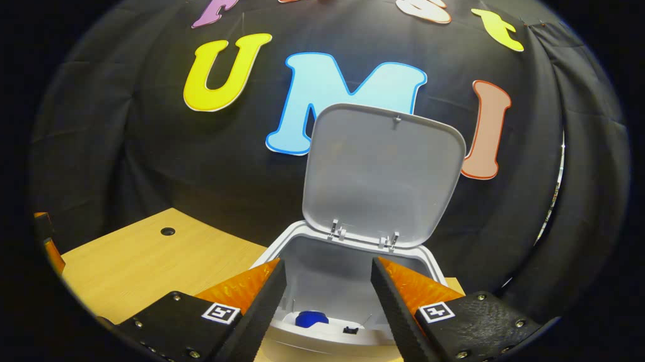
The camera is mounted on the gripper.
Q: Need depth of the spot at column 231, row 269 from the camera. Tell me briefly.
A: That's 42.6 centimetres.
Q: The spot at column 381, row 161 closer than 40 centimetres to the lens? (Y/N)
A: Y.
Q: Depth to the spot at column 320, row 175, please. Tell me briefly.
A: I'd say 25.3 centimetres.
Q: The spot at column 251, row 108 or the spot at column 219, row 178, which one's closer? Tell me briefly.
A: The closer one is the spot at column 251, row 108.
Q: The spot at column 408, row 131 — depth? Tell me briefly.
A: Around 21.0 centimetres.
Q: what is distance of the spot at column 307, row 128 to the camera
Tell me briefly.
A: 43.2 centimetres from the camera.
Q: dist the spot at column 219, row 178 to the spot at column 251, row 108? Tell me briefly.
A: Roughly 24.8 centimetres.
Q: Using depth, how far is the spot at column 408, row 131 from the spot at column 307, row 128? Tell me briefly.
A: Best guess: 26.7 centimetres.
